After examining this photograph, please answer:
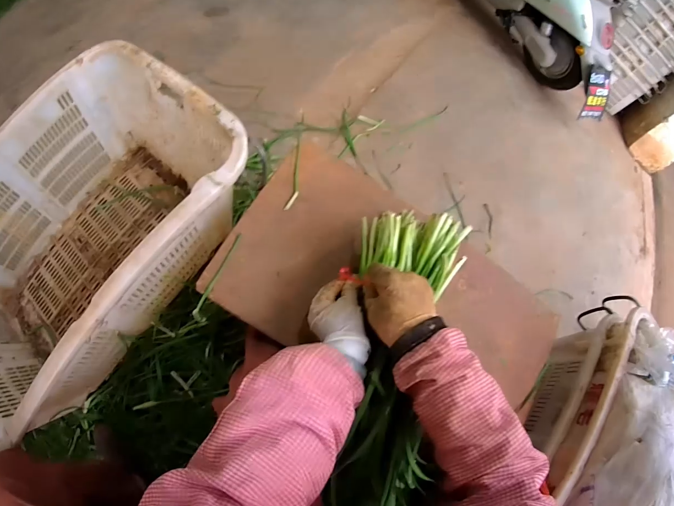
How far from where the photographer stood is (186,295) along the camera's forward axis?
2.221ft

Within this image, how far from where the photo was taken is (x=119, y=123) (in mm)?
651

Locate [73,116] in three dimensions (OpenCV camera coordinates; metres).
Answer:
(-0.565, -0.320, 0.528)

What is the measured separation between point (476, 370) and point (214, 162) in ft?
1.789

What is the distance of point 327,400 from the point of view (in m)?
0.300

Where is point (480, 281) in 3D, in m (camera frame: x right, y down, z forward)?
(0.239, 0.043, 0.527)

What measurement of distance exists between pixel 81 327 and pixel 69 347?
0.036 m

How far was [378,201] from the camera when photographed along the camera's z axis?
0.550m

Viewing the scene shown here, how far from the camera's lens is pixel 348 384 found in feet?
1.047

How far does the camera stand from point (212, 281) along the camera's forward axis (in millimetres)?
454

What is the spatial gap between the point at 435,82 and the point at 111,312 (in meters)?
1.191

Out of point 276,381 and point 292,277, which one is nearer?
point 276,381

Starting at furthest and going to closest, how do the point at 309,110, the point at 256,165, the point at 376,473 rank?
the point at 309,110 > the point at 256,165 > the point at 376,473

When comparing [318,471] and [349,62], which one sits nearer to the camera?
[318,471]

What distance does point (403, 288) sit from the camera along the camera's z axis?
0.333m

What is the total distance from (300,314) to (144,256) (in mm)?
226

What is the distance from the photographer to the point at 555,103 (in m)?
1.336

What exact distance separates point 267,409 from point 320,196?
1.095 ft

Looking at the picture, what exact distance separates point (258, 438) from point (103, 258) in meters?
0.659

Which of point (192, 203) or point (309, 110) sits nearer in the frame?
point (192, 203)

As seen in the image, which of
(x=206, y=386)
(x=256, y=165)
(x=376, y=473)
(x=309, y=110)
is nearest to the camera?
(x=376, y=473)

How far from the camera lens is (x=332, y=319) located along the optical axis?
0.372 metres

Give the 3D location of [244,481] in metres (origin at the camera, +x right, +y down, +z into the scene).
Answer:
(-0.072, 0.181, 0.217)
